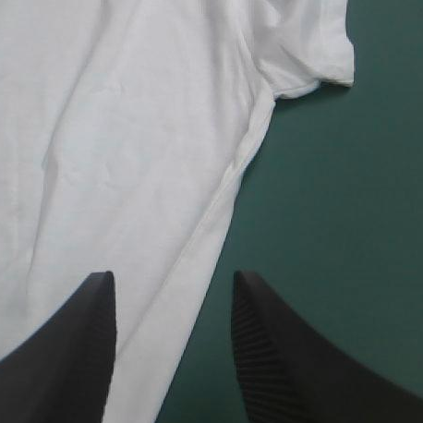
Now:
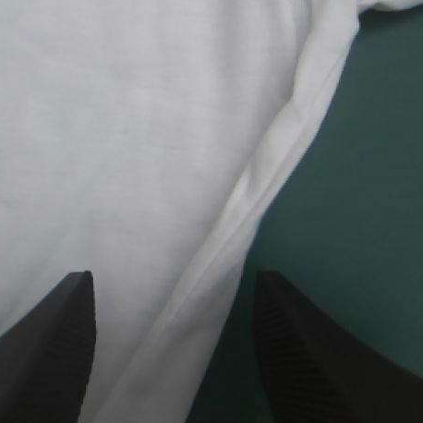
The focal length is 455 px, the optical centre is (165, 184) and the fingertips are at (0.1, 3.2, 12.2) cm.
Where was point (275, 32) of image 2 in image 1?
[238, 108]
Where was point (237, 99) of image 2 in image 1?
[224, 135]
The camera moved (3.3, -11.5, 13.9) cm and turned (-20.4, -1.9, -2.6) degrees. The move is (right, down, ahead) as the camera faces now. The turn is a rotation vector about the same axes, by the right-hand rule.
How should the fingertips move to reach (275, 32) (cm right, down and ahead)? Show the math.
In image 1: (238, 108)
Lens distortion: small
Corrected for the turn = (238, 108) rotated by (20.4, 1.9, 2.6) degrees = (273, -74)
Shift in y = -74 - 32 = -106 px
Pixels from centre = -74 - 184 = -258 px
Depth = (focal length * move down - pixels from centre * move ahead) / shift = (455 * (-11.5) - (-258) * 13.9) / (-106) = (-5232.5 - (-3586.2)) / (-106) = -1646.3 / (-106) = 15.5 cm
Right of the camera = (x - centre x) * depth / focal length = (275 - 165) * 15.5 / 455 = 3.7 cm
Down from the camera = (y - centre y) * depth / focal length = (32 - 184) * 15.5 / 455 = -5.2 cm
From the fingertips = (right, down, depth) - fingertips = (3.7, -5.2, 15.5) - (0.1, 3.2, 12.2) = (3.6, -8.4, 3.3) cm
Would the fingertips close on that exact spot? no
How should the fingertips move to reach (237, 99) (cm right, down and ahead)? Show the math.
In image 1: (224, 135)
Lens distortion: small
Corrected for the turn = (224, 135) rotated by (20.4, 1.9, 2.6) degrees = (253, -40)
Shift in y = -40 - 99 = -139 px
Pixels from centre = -40 - 184 = -224 px
Depth = (focal length * move down - pixels from centre * move ahead) / shift = (455 * (-11.5) - (-224) * 13.9) / (-139) = (-5232.5 - (-3113.6)) / (-139) = -2118.9 / (-139) = 15.2 cm
Right of the camera = (x - centre x) * depth / focal length = (237 - 165) * 15.2 / 455 = 2.4 cm
Down from the camera = (y - centre y) * depth / focal length = (99 - 184) * 15.2 / 455 = -2.8 cm
From the fingertips = (right, down, depth) - fingertips = (2.4, -2.8, 15.2) - (0.1, 3.2, 12.2) = (2.3, -6.0, 3.0) cm
Would the fingertips close on that exact spot? no
